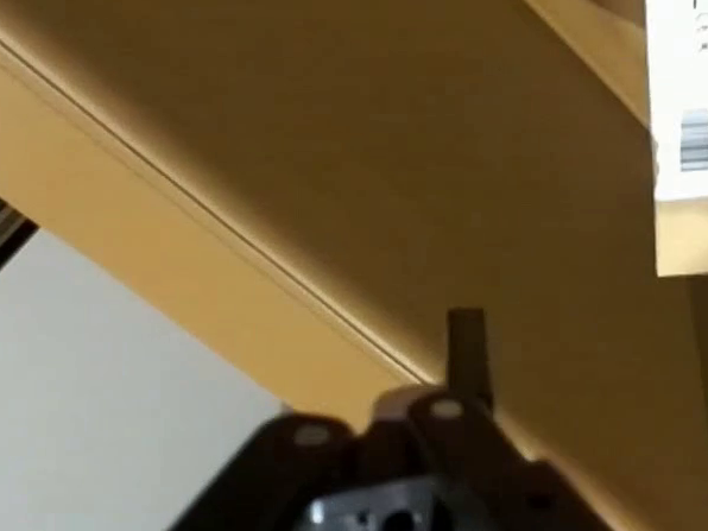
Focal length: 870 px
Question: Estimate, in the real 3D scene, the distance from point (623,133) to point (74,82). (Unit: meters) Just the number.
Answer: 0.338

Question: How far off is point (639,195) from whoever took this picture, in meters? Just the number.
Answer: 0.535

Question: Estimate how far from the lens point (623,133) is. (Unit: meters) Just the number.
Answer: 0.545

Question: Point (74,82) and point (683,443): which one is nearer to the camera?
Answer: point (74,82)

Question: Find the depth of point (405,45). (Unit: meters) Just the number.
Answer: 0.460

